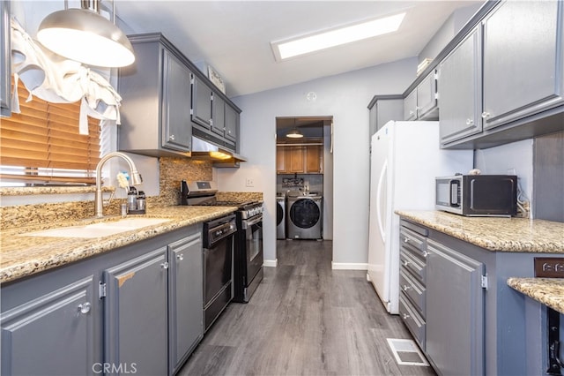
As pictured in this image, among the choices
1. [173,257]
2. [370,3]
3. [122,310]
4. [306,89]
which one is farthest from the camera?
[306,89]

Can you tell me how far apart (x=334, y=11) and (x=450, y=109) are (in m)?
1.23

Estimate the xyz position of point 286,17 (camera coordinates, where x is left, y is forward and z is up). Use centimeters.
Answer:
(-4, 217, 139)

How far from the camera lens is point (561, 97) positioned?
112 centimetres

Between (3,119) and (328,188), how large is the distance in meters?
4.85

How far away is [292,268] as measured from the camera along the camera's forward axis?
3.63 m

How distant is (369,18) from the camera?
243 cm

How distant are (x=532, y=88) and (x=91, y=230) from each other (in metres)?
2.35

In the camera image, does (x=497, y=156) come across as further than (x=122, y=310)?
Yes

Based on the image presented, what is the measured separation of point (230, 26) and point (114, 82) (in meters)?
0.99

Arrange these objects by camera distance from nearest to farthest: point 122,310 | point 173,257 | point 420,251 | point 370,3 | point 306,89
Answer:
point 122,310 < point 173,257 < point 420,251 < point 370,3 < point 306,89

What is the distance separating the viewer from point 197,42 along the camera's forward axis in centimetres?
233

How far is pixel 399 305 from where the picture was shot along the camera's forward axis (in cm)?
224

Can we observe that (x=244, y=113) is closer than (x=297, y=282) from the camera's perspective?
No

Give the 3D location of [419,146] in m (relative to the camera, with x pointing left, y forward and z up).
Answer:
(-1.17, 2.26, 0.36)

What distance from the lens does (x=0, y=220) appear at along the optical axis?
121 cm

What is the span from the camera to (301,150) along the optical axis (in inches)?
227

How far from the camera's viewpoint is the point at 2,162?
1245 millimetres

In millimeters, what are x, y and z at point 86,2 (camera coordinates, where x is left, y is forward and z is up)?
(884, 1204, 840)

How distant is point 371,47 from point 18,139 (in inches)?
124

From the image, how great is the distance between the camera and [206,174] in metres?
3.44

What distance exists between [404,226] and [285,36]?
1965mm

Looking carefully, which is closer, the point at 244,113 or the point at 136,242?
the point at 136,242
